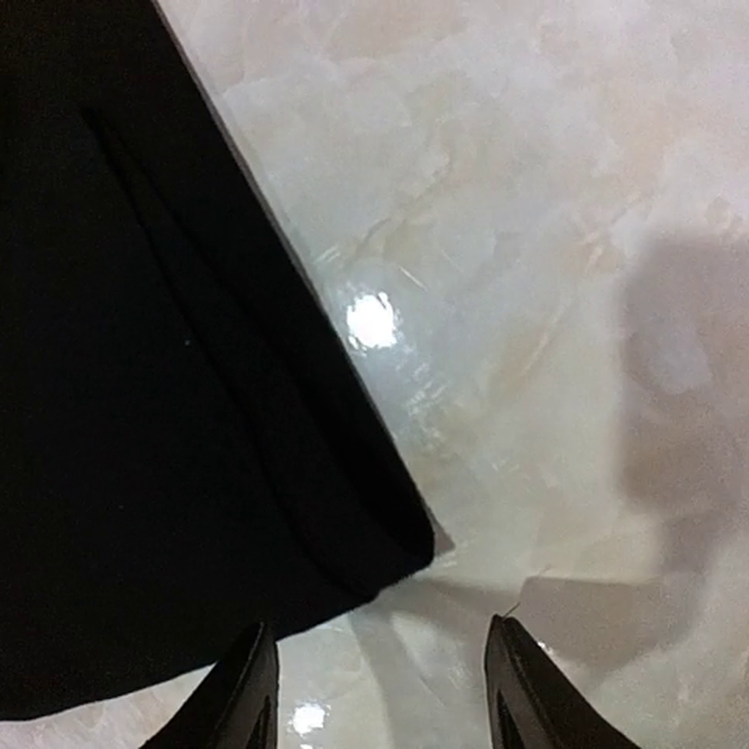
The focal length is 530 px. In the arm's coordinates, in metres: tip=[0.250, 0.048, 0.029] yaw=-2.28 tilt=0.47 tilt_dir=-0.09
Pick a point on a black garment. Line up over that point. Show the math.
Black garment: pixel (139, 461)
Where the gripper would land: (409, 597)
Offset right in the picture ≈ -0.070 m
Offset up in the picture ≈ 0.029 m
Picture right, in the arm's axes = (cos(yaw), sin(yaw)) = (cos(-2.28), sin(-2.28)) = (-0.651, -0.759)
Picture up, in the arm's axes = (-sin(yaw), cos(yaw)) = (0.759, -0.651)
Move = offset right · picture right + offset up · picture up = -0.070 · (-0.651, -0.759) + 0.029 · (0.759, -0.651) = (0.068, 0.034) m
Goal = tip + move = (0.250, 0.048) + (0.068, 0.034) = (0.318, 0.082) m
Length of the move = √(0.068² + 0.034²) = 0.076 m
Lined up before the move (within 0.02 m)? 0.076 ≥ 0.02, so no
